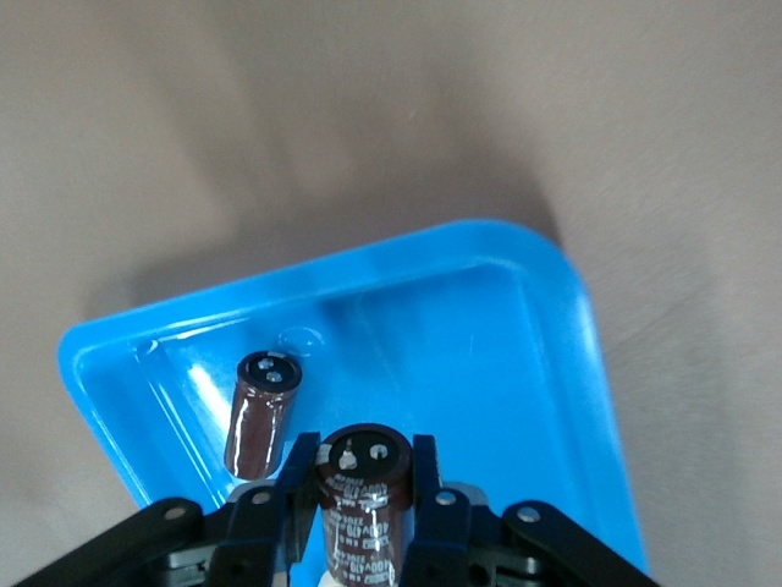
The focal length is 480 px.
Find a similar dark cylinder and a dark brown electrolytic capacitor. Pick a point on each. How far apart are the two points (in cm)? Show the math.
Similar dark cylinder: pixel (263, 413), depth: about 21.8 cm
Dark brown electrolytic capacitor: pixel (362, 509), depth: about 13.0 cm
Offset in the image plane: about 5.2 cm
Depth offset = 21.8 - 13.0 = 8.8 cm
Straight-line distance = sqrt(offset in the image plane^2 + depth offset^2) = sqrt(5.2^2 + 8.8^2) = 10.2 cm
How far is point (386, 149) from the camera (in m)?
0.180
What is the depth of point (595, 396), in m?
0.162
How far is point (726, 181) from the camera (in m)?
0.152
